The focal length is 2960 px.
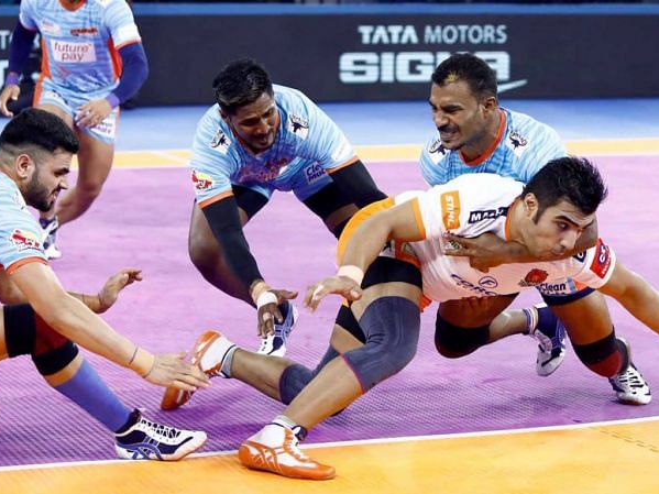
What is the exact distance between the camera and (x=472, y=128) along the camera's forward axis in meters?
13.9

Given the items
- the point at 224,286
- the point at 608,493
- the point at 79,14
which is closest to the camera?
the point at 608,493

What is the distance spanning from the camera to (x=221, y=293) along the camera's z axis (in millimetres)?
19137

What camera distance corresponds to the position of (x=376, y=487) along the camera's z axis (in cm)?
1175

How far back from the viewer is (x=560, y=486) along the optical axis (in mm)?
11863

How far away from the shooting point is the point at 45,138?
11829 mm

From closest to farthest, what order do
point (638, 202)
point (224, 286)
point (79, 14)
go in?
point (224, 286) → point (79, 14) → point (638, 202)

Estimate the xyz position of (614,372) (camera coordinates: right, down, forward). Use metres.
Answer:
(1.37, 0.60, 14.26)

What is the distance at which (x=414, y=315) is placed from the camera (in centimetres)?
1282

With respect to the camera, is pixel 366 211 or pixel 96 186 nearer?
pixel 366 211

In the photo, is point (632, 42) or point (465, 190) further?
point (632, 42)

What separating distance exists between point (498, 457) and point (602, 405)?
1810 mm

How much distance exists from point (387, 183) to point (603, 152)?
16.4ft

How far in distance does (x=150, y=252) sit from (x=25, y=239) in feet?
33.9

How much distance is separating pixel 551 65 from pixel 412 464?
30.4m

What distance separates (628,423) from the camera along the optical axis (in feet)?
44.9

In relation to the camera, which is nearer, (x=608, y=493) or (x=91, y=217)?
(x=608, y=493)

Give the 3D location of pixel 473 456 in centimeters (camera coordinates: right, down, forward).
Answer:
(62, 89, 1264)

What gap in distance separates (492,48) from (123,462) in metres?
29.3

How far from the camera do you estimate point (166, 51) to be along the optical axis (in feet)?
126

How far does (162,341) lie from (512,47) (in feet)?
82.9

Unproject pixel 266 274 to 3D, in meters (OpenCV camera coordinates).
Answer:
(-0.43, 0.19, 20.41)

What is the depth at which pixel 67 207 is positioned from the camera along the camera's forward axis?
22.4 meters
